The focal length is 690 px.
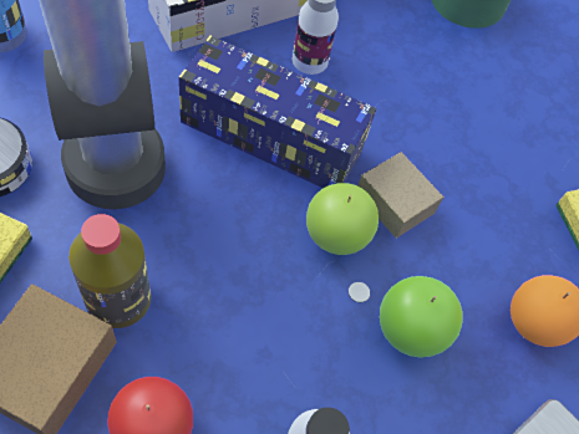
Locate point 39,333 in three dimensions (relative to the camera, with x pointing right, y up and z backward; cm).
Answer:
(-21.8, -10.2, -59.1)

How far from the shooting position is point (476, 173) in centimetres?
78.9

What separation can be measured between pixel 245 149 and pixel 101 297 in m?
0.254

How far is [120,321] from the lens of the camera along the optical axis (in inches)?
24.98

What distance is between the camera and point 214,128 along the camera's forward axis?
0.758m

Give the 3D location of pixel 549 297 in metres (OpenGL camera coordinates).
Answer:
(0.239, -0.075, -0.648)

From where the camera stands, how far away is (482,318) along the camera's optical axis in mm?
698

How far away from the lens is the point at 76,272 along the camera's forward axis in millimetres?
570

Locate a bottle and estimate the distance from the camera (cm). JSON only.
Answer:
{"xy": [111, 271], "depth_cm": 56.4}

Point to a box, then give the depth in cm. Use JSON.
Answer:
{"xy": [273, 113], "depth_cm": 70.4}

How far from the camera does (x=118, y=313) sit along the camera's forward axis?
0.619m

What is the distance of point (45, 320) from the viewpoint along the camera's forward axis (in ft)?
1.963

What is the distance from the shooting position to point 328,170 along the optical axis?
727mm
